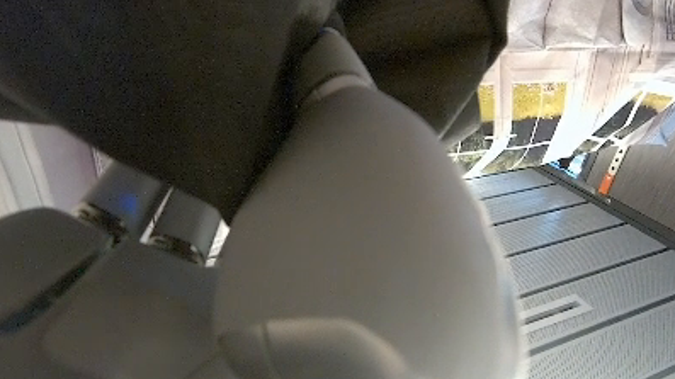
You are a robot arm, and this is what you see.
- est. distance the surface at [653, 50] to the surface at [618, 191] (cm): 158.3
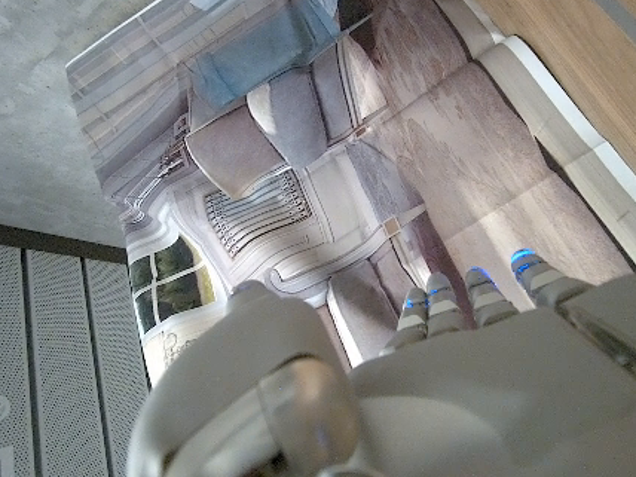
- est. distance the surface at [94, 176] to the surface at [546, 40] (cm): 136.6
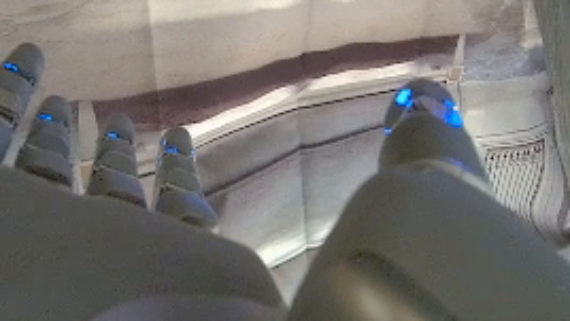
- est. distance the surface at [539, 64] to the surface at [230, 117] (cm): 68.8
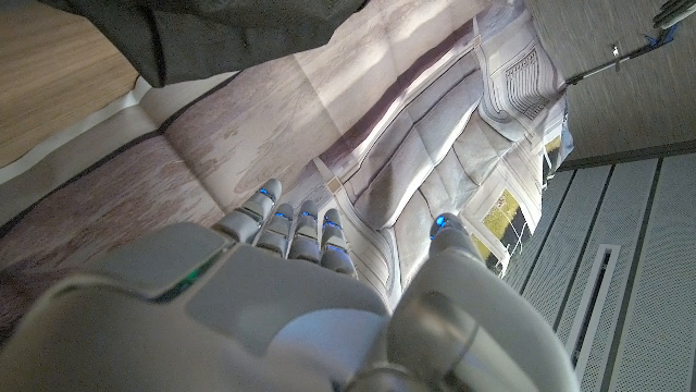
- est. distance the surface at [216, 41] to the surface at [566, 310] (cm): 172.4
